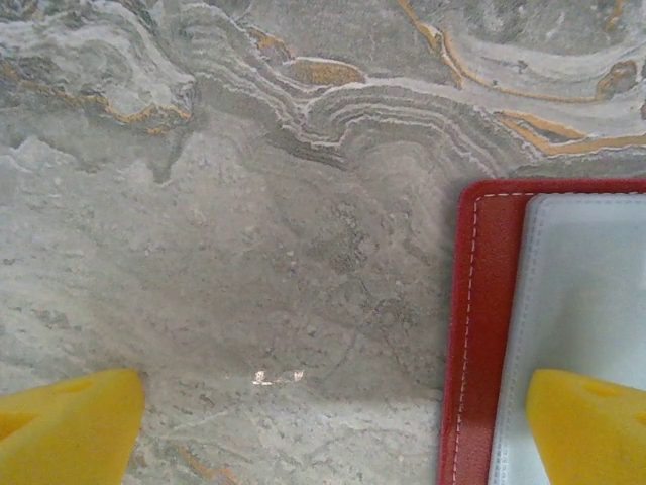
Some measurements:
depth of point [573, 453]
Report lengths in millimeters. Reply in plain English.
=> From the lens, point [573, 453] is about 77 mm away.
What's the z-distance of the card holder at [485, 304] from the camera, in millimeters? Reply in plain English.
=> In this image, the depth of the card holder at [485, 304] is roughly 95 mm.
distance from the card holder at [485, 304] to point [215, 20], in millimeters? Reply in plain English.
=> The card holder at [485, 304] and point [215, 20] sit about 87 mm from each other.
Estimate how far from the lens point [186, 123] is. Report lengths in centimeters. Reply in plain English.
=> Point [186, 123] has a depth from the camera of 8.5 cm.
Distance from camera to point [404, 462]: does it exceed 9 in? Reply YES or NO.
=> NO
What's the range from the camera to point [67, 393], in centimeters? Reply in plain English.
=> The range from the camera to point [67, 393] is 7.6 cm.
